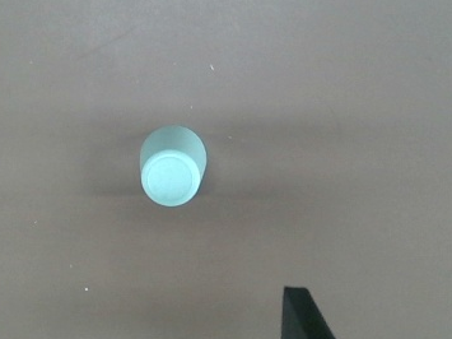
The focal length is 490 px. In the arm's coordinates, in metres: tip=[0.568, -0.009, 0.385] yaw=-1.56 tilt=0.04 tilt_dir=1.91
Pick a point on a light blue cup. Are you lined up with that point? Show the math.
Light blue cup: pixel (173, 152)
Where the gripper would land: (173, 132)
Error right in the picture: about 0.002 m
Error up in the picture: about -0.011 m
Picture right, in the arm's axes = (cos(yaw), sin(yaw)) = (cos(-1.56), sin(-1.56)) = (0.011, -1.000)
Picture up, in the arm's axes = (-sin(yaw), cos(yaw)) = (1.000, 0.011)
Move = error right * picture right + error up * picture up = 0.002 * (0.011, -1.000) + (-0.011) * (1.000, 0.011) = (-0.011, -0.002) m
Goal = tip + move = (0.568, -0.009) + (-0.011, -0.002) = (0.557, -0.011) m
Length of the move = sqrt((-0.011)^2 + (-0.002)^2) = 0.011 m
Lined up (within 0.02 m)? 0.011 < 0.02, so yes
